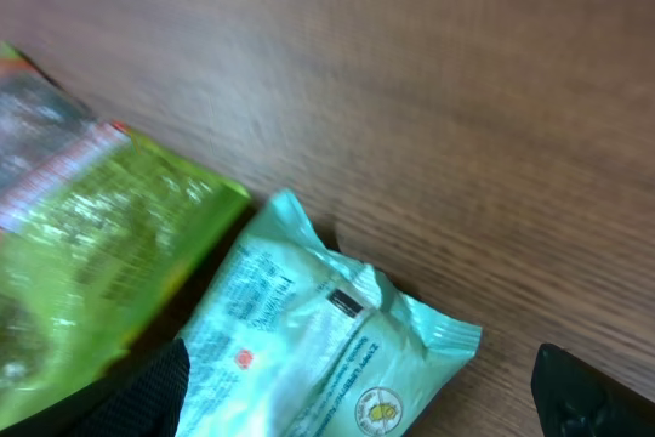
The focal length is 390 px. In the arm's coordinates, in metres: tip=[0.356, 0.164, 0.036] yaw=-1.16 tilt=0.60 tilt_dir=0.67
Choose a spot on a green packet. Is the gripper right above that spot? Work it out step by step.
Green packet: at (324, 356)
Going straight down, the gripper lands at: (367, 352)
Gap right in the picture ≈ -0.011 m
Gap up in the picture ≈ -0.001 m
Picture right, in the arm's axes = (cos(yaw), sin(yaw)) = (cos(-1.16), sin(-1.16)) = (0.399, -0.917)
Picture up, in the arm's axes = (-sin(yaw), cos(yaw)) = (0.917, 0.399)
Move = gap right * picture right + gap up * picture up = -0.011 * (0.399, -0.917) + (-0.001) * (0.917, 0.399) = (-0.005, 0.010) m
New position = tip + move = (0.356, 0.164) + (-0.005, 0.010) = (0.351, 0.174) m
Length of the move = sqrt((-0.005)^2 + 0.010^2) = 0.011 m
Lined up (within 0.02 m)? 0.011 < 0.02, so yes
